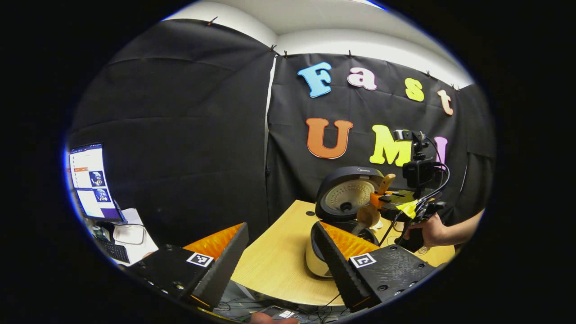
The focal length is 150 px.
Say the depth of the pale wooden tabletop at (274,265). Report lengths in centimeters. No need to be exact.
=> 36 cm
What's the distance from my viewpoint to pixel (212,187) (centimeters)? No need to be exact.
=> 73 cm
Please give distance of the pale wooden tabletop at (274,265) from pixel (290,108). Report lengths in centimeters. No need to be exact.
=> 103 cm
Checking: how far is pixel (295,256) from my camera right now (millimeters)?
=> 419 mm
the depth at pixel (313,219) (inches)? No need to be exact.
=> 28 in
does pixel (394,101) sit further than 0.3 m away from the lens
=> Yes
